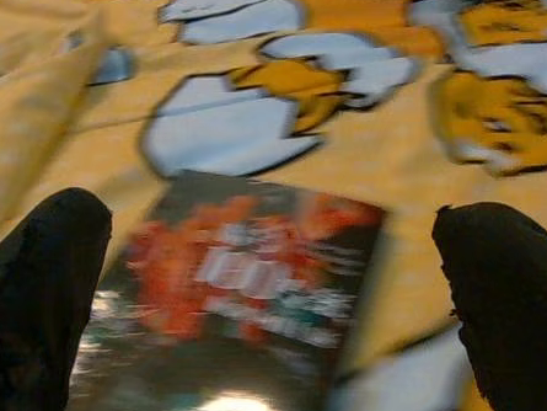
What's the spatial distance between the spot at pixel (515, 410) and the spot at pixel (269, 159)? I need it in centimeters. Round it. About 25 cm.
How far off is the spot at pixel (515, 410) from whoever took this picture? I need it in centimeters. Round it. Maybe 8 cm.
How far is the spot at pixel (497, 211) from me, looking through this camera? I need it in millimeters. It's roughly 92 mm from the lens.
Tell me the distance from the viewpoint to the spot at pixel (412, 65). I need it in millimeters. The camera is 390 mm from the spot at pixel (412, 65).
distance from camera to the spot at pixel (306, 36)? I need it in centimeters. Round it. 44 cm.
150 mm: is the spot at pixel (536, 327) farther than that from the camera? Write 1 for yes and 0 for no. 0
